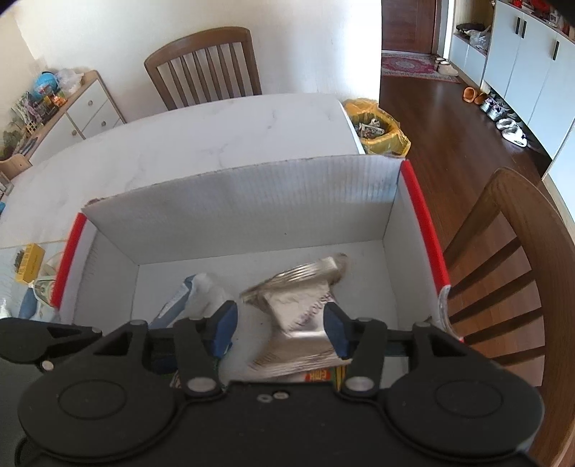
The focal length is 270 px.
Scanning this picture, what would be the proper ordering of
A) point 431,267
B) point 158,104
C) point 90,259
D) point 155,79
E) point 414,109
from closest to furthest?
point 431,267 → point 90,259 → point 155,79 → point 158,104 → point 414,109

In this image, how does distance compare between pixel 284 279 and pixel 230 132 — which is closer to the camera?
pixel 284 279

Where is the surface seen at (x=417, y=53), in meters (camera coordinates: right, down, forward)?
(1.403, -2.010, 1.991)

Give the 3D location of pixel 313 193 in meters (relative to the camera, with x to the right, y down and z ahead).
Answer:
(0.023, -0.039, 0.199)

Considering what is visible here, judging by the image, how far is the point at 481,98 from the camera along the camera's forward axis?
4.820 feet

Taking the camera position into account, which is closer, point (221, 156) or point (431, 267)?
point (431, 267)

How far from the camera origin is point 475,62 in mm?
1426

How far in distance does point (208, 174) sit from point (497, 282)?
1.204m

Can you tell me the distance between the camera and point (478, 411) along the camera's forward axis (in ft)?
0.128

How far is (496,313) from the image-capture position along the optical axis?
31.83 inches

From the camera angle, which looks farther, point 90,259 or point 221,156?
point 221,156

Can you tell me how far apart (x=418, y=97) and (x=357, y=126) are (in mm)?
1061

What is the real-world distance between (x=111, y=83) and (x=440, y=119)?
6.583ft

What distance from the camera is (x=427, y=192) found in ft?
3.893

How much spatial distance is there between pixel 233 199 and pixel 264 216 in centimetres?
3.2

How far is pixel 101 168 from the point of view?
1.366ft

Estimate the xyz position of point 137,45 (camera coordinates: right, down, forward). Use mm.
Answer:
(-644, -883, 796)

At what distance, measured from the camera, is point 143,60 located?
87.0 cm

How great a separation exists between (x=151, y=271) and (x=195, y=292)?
12.4cm

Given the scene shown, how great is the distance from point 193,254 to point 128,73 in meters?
1.222

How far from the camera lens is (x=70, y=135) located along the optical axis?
0.777 metres

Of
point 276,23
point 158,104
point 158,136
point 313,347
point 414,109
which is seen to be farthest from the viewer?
point 414,109

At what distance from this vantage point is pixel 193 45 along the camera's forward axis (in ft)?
2.584
